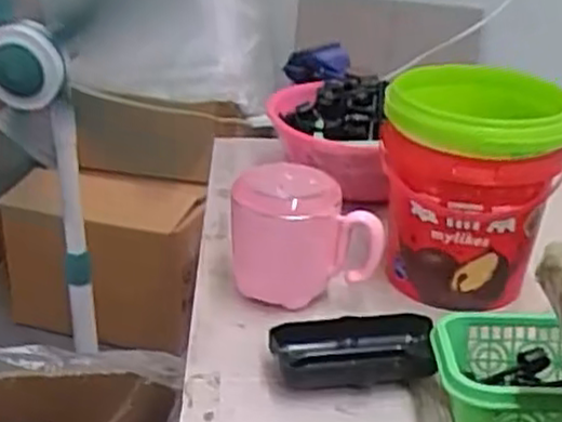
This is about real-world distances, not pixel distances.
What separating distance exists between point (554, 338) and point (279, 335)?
0.571ft

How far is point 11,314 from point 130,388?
965 mm

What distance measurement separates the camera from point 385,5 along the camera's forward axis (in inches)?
70.95

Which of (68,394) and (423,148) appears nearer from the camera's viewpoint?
(423,148)

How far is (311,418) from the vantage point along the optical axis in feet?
1.571

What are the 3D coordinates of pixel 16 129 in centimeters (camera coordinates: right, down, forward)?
(-71.3, -22.0, 215.3)

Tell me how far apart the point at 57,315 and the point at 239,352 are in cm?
124.9

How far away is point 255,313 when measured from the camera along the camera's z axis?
0.580 meters

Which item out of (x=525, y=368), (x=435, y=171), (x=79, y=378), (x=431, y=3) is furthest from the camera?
(x=431, y=3)

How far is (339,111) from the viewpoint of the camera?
0.749 metres

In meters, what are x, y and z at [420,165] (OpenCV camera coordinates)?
(0.097, -0.032, 0.543)

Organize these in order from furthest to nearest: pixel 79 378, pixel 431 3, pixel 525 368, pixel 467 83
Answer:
pixel 431 3
pixel 79 378
pixel 467 83
pixel 525 368

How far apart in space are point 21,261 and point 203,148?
2.439 feet

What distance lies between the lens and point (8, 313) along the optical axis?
1805mm

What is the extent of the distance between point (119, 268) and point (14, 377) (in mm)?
764

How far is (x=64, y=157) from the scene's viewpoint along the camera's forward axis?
1.149 meters

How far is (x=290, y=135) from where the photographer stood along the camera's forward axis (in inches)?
28.08

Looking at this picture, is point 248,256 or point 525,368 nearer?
point 525,368

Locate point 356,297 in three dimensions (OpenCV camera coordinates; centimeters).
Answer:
(5.7, 6.5, 59.7)

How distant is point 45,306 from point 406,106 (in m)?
1.363

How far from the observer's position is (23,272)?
179.9cm

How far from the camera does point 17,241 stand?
1.790 metres
